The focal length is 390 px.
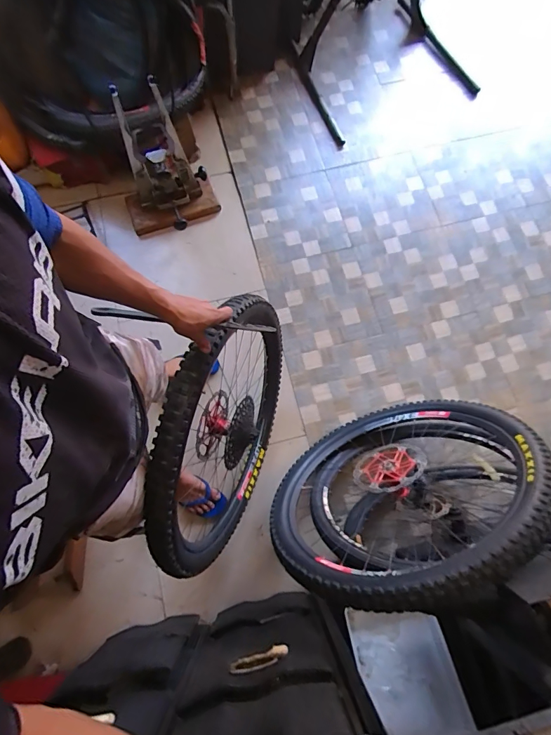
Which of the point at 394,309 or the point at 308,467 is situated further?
the point at 394,309

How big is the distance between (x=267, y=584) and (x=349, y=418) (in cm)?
61.9

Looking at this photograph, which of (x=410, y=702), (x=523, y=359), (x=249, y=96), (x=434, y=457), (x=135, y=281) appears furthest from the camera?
(x=249, y=96)

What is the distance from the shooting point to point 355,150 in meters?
1.757

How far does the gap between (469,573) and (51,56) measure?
1.921 meters

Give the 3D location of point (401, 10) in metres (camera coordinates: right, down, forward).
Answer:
(0.612, -1.729, 1.887)

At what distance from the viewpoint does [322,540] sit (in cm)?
104.0

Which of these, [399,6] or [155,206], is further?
[399,6]

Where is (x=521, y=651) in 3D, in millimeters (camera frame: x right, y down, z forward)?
(423, 488, 688)

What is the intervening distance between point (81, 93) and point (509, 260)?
174.8 centimetres

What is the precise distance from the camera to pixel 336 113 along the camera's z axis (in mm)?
1822

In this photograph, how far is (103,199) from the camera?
1.717 metres

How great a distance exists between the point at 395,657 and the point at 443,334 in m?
1.078

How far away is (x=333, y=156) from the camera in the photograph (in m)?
1.745

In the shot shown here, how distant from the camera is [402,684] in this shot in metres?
1.064

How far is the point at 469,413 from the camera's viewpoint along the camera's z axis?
1.180 meters

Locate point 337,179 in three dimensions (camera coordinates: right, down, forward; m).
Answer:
(0.271, -0.829, 1.723)

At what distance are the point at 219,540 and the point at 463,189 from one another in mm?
1685

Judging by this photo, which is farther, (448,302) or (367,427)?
(448,302)

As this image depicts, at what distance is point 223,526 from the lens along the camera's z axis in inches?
45.08

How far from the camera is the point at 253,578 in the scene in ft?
4.337

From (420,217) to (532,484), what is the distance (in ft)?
3.905

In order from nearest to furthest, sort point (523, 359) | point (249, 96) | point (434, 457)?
point (434, 457)
point (523, 359)
point (249, 96)
